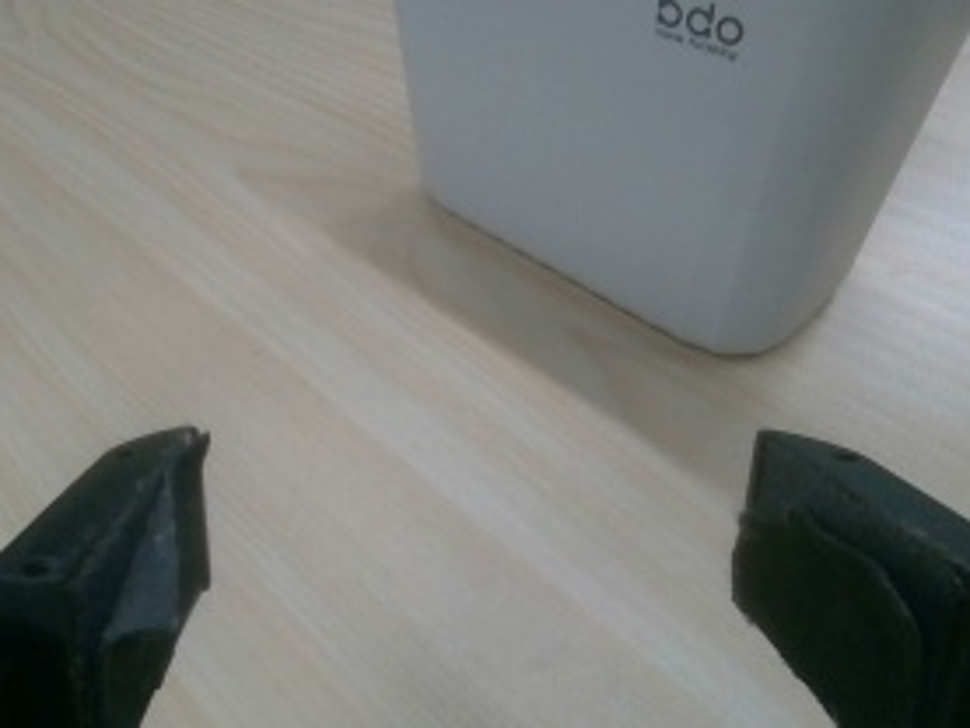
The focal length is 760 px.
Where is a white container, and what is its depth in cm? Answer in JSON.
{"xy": [667, 138], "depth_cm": 18.0}
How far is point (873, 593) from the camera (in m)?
0.074
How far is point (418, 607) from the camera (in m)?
0.190
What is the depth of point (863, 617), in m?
0.075
